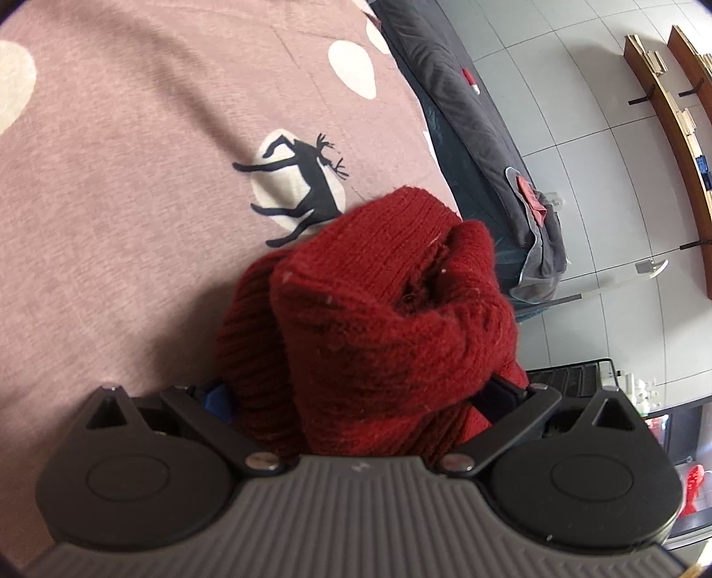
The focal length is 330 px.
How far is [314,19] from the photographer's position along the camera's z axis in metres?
0.214

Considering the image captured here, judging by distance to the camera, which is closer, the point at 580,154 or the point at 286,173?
the point at 286,173

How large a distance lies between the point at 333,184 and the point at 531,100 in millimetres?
1447

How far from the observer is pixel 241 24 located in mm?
151

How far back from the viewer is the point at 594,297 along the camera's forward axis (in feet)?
3.708

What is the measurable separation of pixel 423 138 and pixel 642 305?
4.276 feet

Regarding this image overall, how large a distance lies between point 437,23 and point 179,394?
50.97 inches

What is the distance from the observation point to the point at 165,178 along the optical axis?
0.379ft

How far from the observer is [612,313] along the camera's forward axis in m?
1.085

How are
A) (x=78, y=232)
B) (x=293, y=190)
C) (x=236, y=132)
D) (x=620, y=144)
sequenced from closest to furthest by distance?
(x=78, y=232) < (x=236, y=132) < (x=293, y=190) < (x=620, y=144)

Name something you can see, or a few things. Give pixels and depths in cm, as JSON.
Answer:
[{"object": "pink brushed blanket", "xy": [134, 178], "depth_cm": 10.4}]

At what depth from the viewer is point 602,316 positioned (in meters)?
1.116

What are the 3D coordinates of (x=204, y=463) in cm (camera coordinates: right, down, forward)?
(-3.3, 3.7, 5.7)

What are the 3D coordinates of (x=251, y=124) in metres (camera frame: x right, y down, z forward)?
(-0.055, -0.084, 0.147)

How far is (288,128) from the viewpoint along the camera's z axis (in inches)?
6.85

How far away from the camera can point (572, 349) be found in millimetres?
1207

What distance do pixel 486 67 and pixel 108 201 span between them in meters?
1.671

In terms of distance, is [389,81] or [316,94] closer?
[316,94]
